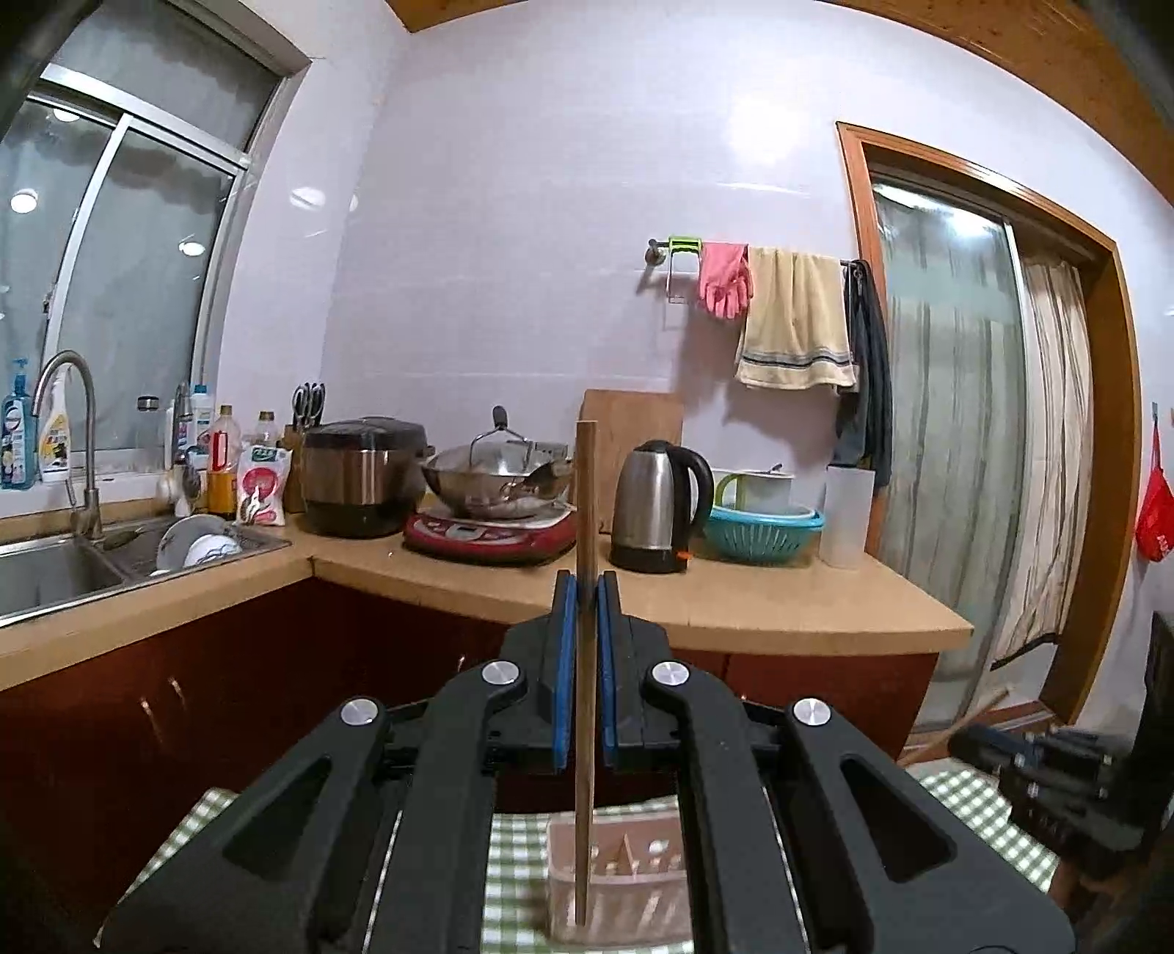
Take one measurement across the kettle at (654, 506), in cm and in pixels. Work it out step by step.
True size ≈ 17.3 cm
Edges: (615, 500), (708, 515)
Size in pixels = √((708 - 615)² + (515 - 500)²) = 94 px
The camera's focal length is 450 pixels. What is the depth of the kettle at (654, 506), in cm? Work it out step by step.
Depth = focal length × true size / size in pixels = 450 × 17.3 / 94 = 82.8 cm
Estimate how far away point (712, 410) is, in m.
1.110
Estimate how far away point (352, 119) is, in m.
1.157
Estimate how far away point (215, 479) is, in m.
0.800
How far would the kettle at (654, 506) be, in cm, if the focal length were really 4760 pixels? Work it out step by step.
Depth = focal length × true size / size in pixels = 4760 × 17.3 / 94 = 876.0 cm
